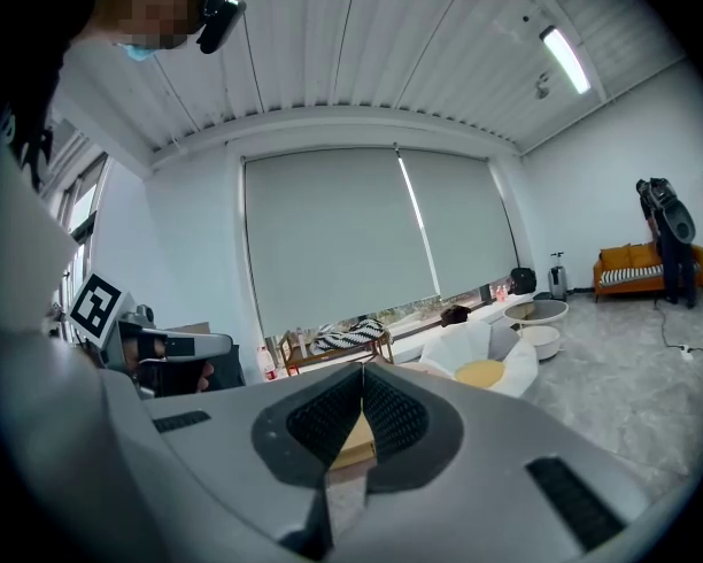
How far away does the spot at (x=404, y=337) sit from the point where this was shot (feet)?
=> ~5.5 feet
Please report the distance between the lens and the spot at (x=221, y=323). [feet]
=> ~3.9 feet
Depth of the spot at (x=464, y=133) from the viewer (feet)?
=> ~5.2 feet
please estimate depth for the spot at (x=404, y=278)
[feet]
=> ~5.4 feet
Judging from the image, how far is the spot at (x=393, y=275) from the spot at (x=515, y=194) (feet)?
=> ~7.8 feet
